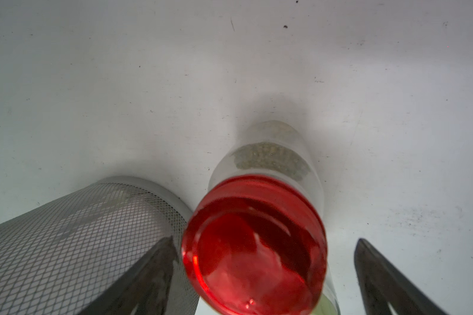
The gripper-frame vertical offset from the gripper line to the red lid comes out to 0.7 inches up.
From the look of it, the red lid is 3.1 inches from the camera.
